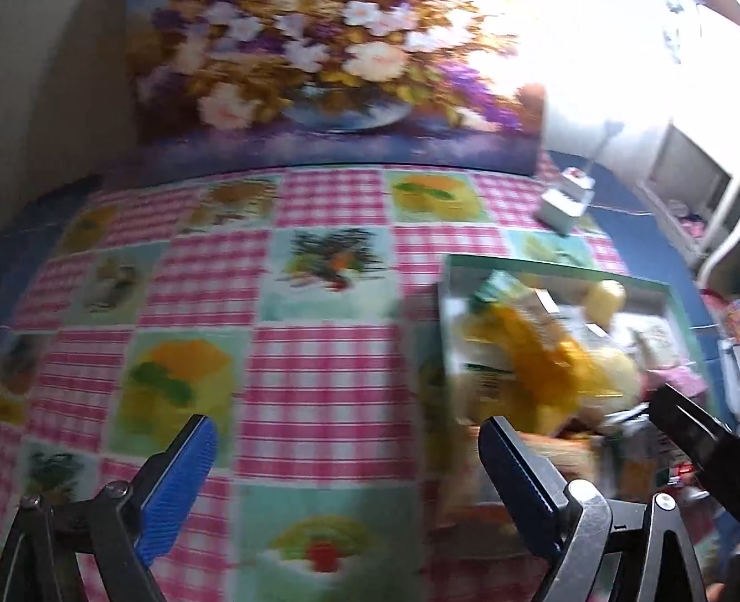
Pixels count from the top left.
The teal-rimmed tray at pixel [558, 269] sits 282 millimetres from the camera.
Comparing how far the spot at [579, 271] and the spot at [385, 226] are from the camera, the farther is the spot at [385, 226].
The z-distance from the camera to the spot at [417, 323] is 271 millimetres.
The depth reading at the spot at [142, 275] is 301 millimetres.
